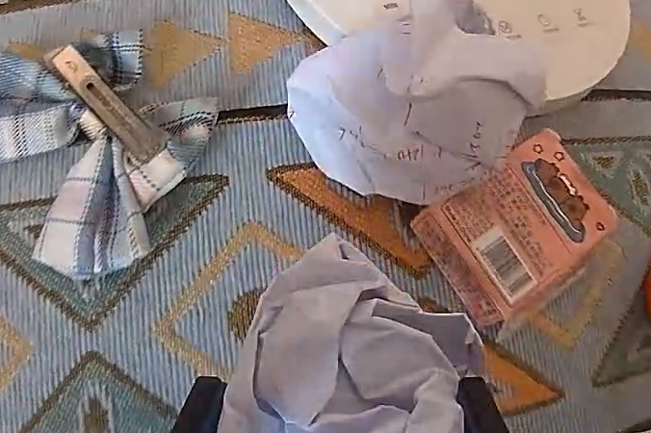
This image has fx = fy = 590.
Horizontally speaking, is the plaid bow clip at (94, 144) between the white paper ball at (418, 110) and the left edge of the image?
Yes
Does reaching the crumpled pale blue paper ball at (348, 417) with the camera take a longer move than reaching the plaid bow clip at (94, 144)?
No
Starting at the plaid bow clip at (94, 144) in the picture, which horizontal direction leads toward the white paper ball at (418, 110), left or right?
Right
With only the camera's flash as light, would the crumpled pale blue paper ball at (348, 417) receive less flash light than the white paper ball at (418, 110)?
No
